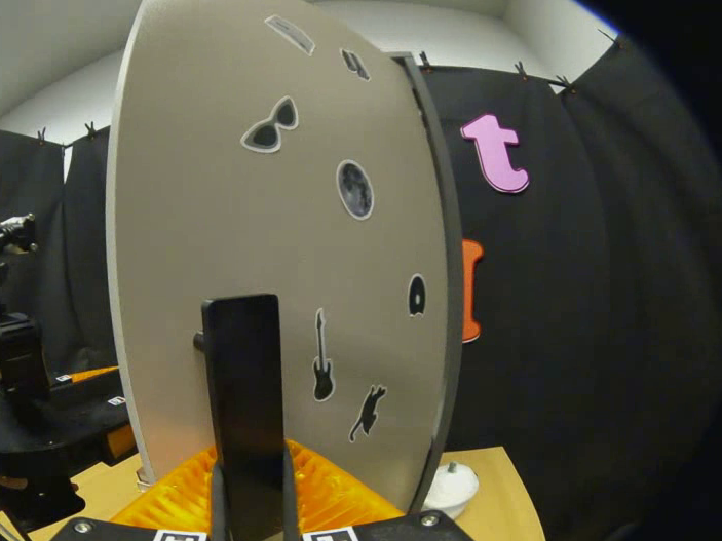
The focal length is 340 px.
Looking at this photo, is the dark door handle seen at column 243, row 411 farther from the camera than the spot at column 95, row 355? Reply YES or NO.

NO.

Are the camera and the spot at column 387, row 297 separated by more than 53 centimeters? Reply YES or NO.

NO.

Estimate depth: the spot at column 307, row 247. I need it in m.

Roughly 0.167 meters from the viewpoint.

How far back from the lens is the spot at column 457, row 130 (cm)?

83.7 centimeters, roughly.

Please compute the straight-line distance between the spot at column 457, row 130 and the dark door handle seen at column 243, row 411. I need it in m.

Straight line: 0.953 meters.

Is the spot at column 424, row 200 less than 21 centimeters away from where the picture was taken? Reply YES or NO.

NO.

